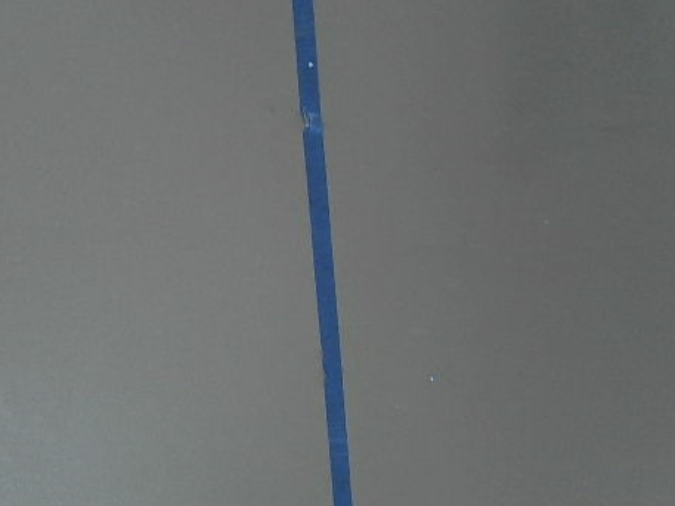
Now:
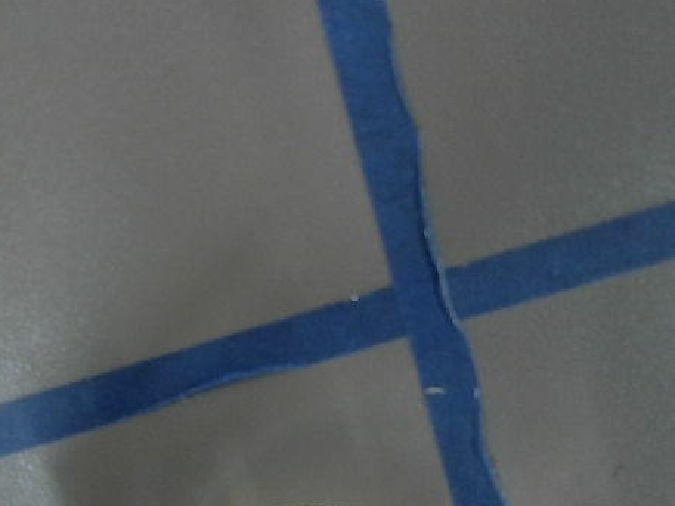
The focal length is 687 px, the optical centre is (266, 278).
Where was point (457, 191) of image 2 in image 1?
out of view
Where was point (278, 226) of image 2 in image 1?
out of view
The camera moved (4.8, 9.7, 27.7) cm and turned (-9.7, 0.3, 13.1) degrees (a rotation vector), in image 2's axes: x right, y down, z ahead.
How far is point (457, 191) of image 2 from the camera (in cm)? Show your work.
Same point in image 1: out of view, so can't triangulate
Estimated depth ≈ 12.1 cm
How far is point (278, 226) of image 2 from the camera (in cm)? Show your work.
Same point in image 1: out of view, so can't triangulate
Estimated depth ≈ 12.2 cm
